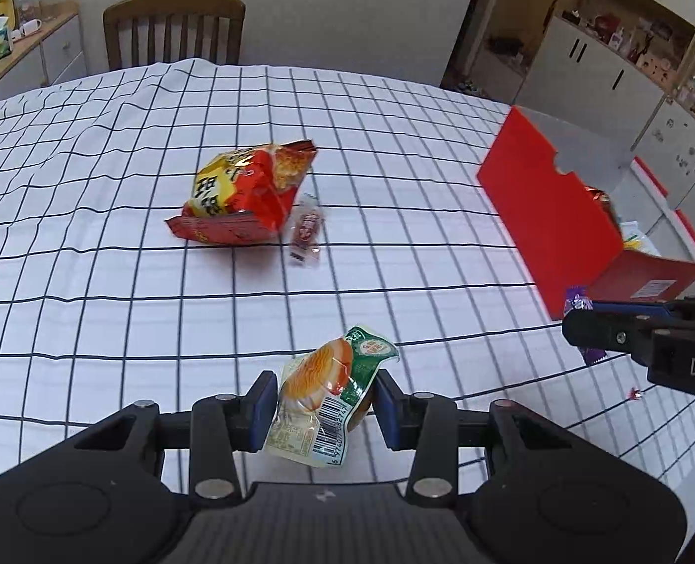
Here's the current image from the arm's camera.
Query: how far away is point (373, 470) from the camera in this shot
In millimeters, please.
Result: Around 199 millimeters
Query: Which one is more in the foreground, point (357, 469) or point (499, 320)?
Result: Point (357, 469)
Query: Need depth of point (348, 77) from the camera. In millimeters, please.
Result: Around 511 millimeters
